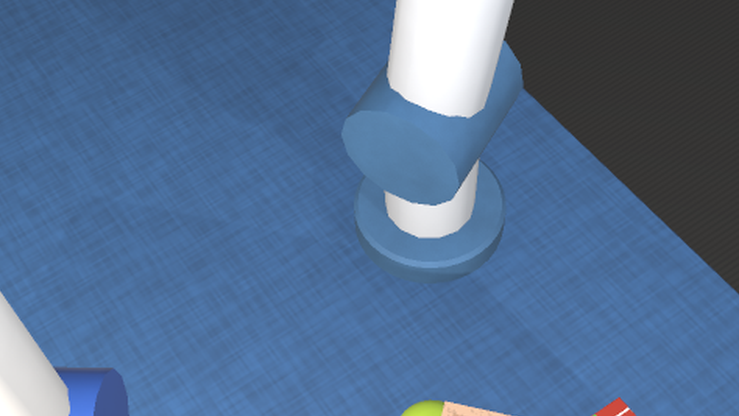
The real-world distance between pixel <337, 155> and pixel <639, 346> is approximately fourteen inches.
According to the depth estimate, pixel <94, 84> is forty-five inches from the camera.
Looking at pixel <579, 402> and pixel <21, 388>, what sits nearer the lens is pixel <21, 388>.
